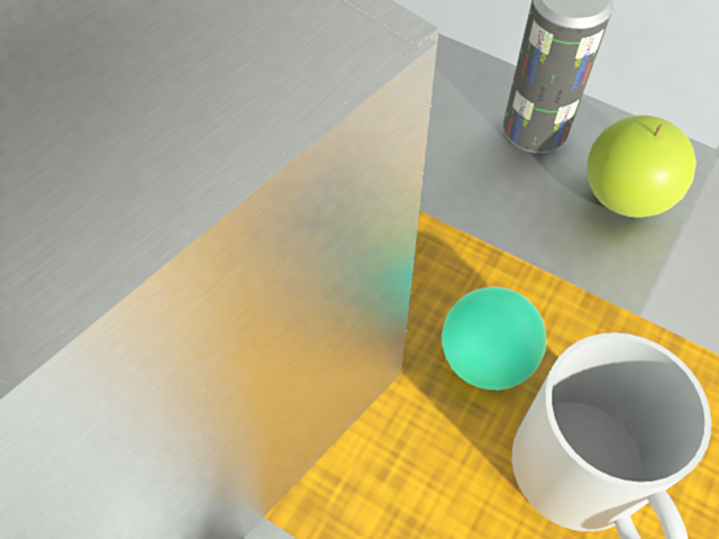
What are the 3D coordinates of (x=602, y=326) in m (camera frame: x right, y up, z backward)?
(0.169, -0.039, -0.515)

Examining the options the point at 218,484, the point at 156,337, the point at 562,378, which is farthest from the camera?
the point at 562,378

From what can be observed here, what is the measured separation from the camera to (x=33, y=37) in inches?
9.94

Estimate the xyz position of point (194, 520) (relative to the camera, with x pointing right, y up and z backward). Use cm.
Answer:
(-7.9, -12.1, -35.7)

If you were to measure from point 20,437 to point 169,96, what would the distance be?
112 millimetres

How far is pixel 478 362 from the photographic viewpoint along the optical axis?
0.448m

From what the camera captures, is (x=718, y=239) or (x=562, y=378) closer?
(x=562, y=378)

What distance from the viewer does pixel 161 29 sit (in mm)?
254

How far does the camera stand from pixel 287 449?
1.322 ft

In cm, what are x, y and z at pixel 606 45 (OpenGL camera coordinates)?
(27.3, 24.8, -82.1)

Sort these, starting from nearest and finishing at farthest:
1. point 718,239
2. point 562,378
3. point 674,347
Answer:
point 562,378 → point 674,347 → point 718,239

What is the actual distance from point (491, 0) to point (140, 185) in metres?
0.734

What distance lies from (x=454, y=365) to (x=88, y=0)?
0.982ft

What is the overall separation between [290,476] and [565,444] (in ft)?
0.542

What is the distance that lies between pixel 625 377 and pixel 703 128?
20.14 inches

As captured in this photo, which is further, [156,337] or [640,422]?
[640,422]

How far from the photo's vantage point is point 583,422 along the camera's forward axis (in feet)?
1.562

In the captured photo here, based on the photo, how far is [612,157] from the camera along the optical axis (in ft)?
1.703

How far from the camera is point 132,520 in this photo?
0.978ft

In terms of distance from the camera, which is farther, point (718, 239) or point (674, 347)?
point (718, 239)

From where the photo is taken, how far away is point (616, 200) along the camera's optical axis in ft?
1.737

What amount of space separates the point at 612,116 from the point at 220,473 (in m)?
0.443

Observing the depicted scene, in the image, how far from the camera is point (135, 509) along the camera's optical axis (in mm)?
294
